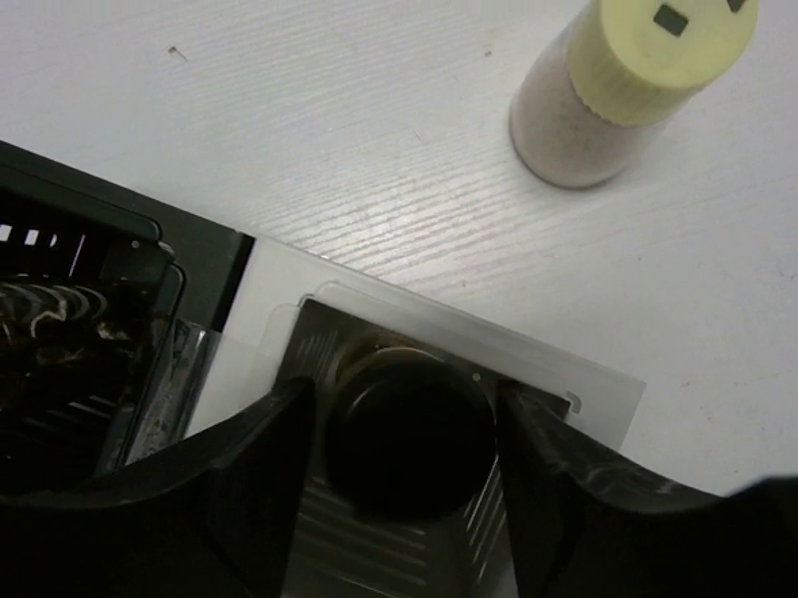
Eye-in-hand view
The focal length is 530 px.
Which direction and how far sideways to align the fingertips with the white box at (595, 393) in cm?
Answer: Right by 5.0 cm
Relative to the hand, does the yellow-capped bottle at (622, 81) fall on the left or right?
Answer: Right
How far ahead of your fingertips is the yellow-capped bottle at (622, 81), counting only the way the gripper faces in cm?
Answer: 7.9 cm
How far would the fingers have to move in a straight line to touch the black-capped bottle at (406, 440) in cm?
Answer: 2.9 cm
